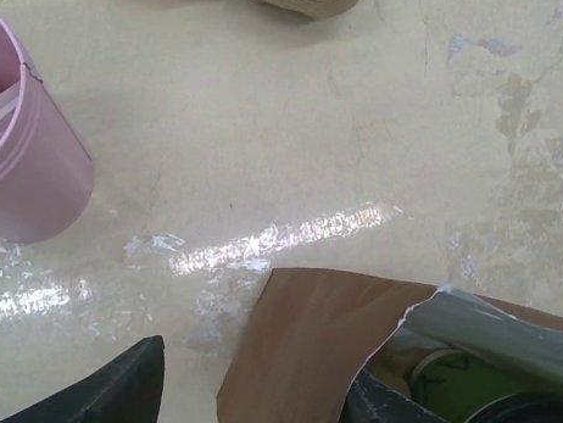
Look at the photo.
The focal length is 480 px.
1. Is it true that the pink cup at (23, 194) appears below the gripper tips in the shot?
no
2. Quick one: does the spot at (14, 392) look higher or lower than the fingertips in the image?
lower
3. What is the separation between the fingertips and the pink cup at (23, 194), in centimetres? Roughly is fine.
18 cm
